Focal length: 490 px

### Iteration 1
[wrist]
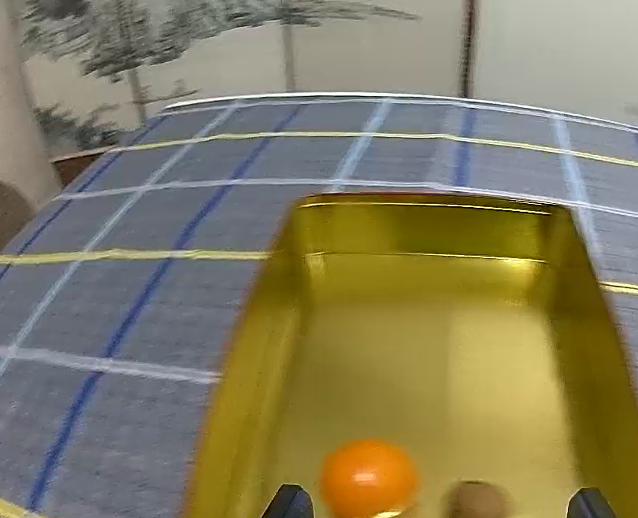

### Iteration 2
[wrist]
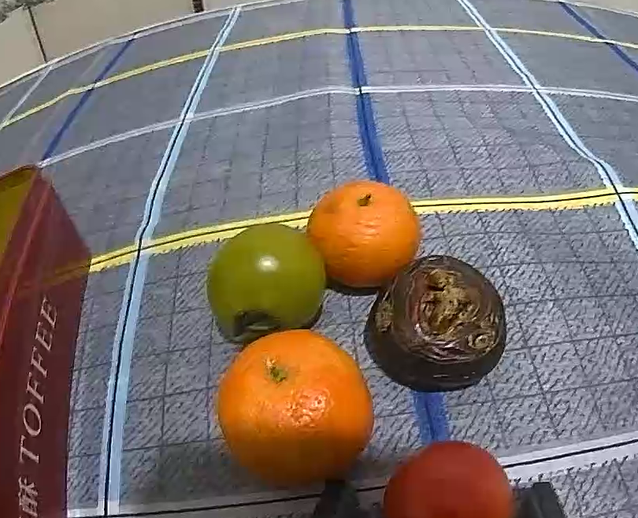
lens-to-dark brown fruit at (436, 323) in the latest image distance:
12.4 centimetres

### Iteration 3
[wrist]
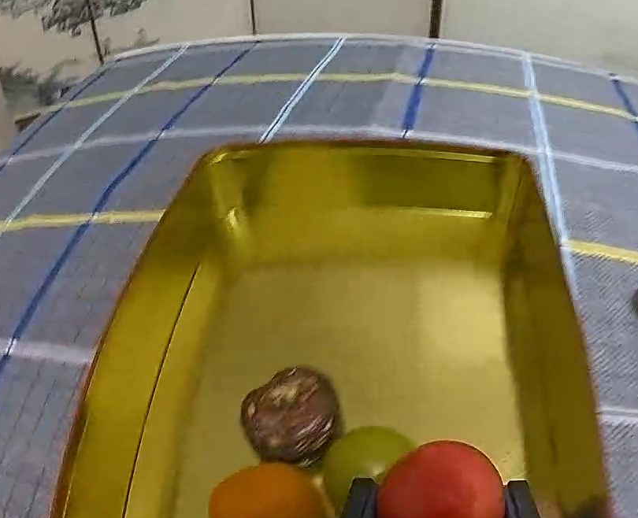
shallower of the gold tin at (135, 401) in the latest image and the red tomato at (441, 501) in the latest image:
the red tomato

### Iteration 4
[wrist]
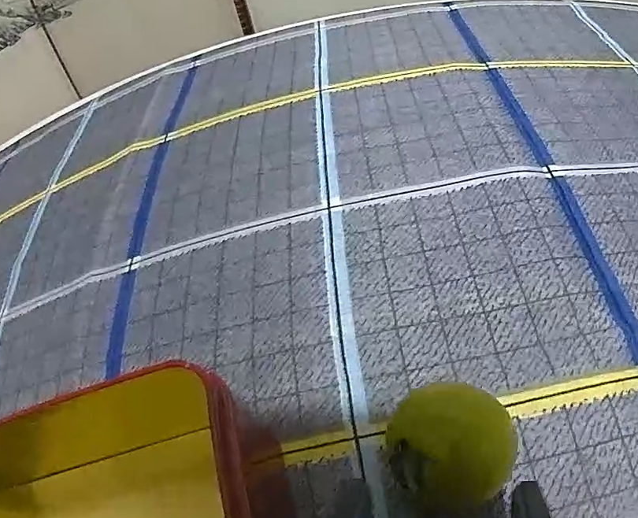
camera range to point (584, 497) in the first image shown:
8.5 centimetres

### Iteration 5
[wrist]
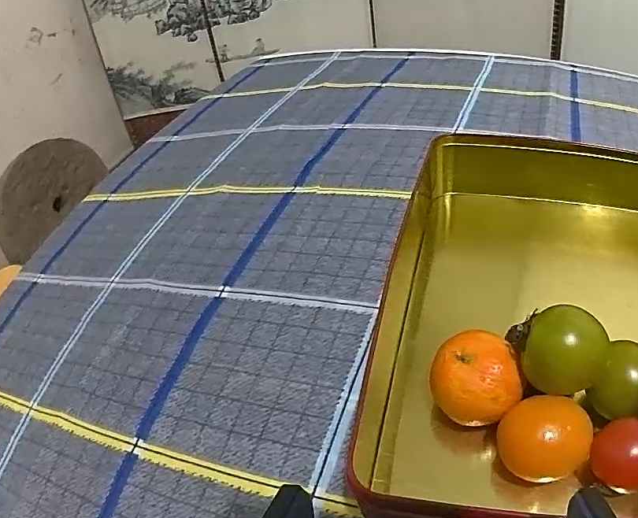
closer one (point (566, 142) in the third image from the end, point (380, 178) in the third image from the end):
point (380, 178) in the third image from the end
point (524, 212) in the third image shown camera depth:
22.9 centimetres
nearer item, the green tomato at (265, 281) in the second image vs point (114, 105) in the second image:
the green tomato at (265, 281) in the second image
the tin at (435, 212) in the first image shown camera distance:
29.4 centimetres
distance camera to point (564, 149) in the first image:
44.4 centimetres
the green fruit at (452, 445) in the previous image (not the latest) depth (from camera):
10.7 centimetres
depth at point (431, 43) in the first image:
86.7 centimetres
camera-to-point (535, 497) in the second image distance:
8.7 centimetres
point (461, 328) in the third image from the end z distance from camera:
21.3 centimetres
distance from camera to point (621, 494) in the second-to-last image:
11.2 centimetres
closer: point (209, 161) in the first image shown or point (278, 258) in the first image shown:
point (278, 258) in the first image shown
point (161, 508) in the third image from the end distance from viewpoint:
16.7 centimetres
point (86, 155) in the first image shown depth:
152.3 centimetres
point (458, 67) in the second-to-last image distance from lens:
28.0 centimetres
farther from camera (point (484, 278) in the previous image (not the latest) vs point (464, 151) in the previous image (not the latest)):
point (464, 151) in the previous image (not the latest)
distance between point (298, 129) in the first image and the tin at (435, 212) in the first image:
27.6 centimetres
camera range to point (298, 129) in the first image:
52.6 centimetres
